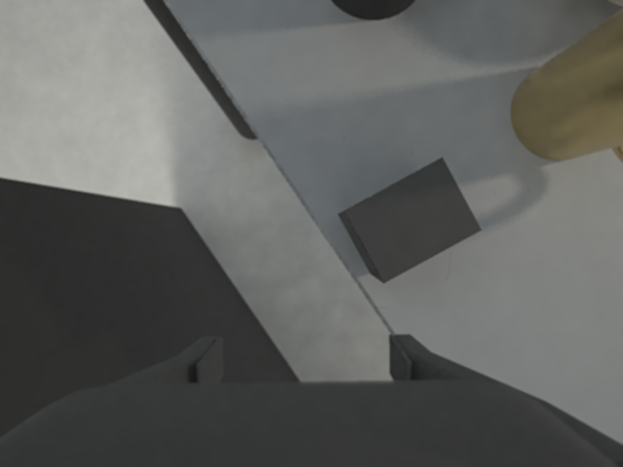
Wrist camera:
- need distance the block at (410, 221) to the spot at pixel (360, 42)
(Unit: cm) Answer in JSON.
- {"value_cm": 13.4}
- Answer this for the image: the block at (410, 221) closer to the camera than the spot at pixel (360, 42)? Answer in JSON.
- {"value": true}
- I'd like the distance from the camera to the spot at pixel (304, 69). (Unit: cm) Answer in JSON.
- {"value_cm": 27.0}
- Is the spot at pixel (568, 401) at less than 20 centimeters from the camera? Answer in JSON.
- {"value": false}
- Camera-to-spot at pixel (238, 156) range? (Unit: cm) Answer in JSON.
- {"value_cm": 93.3}
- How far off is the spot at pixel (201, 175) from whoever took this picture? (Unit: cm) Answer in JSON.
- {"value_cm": 93.3}
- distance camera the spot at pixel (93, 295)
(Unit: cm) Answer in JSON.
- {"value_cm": 40.3}
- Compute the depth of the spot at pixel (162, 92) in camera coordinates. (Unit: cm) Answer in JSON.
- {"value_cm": 93.0}
